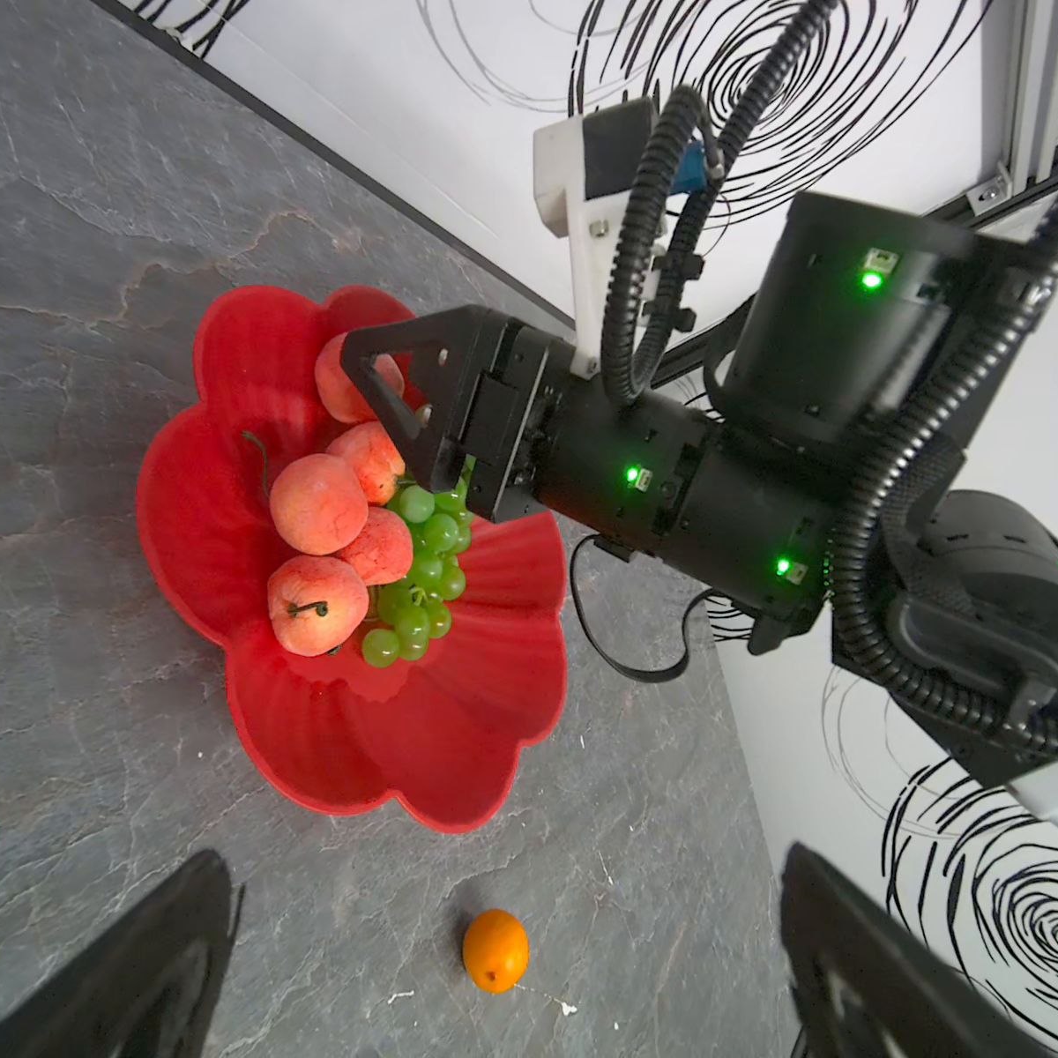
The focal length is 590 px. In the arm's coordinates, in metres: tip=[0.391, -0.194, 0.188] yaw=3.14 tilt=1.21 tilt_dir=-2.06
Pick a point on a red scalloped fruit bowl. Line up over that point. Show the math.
Red scalloped fruit bowl: pixel (352, 733)
Spot straight below the gripper: (83, 880)
Offset right in the picture ≈ 0.085 m
Offset up in the picture ≈ 0.055 m
Picture right, in the arm's axes = (cos(yaw), sin(yaw)) = (cos(3.14), sin(3.14)) = (-1.000, 0.002)
Picture up, in the arm's axes = (-sin(yaw), cos(yaw)) = (-0.002, -1.000)
Move = offset right × picture right + offset up × picture up = 0.085 × (-1.000, 0.002) + 0.055 × (-0.002, -1.000) = (-0.085, -0.055) m
Goal = tip + move = (0.391, -0.194) + (-0.085, -0.055) = (0.306, -0.249) m
Length of the move = √((-0.085)² + (-0.055)²) = 0.101 m
Already lined up (within 0.02 m)? 0.101 ≥ 0.02, so no
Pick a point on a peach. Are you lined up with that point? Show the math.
Peach: pixel (316, 592)
Spot straight below the gripper: (83, 880)
Offset right in the picture ≈ 0.046 m
Offset up in the picture ≈ 0.101 m
Picture right, in the arm's axes = (cos(yaw), sin(yaw)) = (cos(3.14), sin(3.14)) = (-1.000, 0.002)
Picture up, in the arm's axes = (-sin(yaw), cos(yaw)) = (-0.002, -1.000)
Move = offset right × picture right + offset up × picture up = 0.046 × (-1.000, 0.002) + 0.101 × (-0.002, -1.000) = (-0.046, -0.101) m
Goal = tip + move = (0.391, -0.194) + (-0.046, -0.101) = (0.345, -0.295) m
Length of the move = √((-0.046)² + (-0.101)²) = 0.111 m
Lined up (within 0.02 m)? 0.111 ≥ 0.02, so no
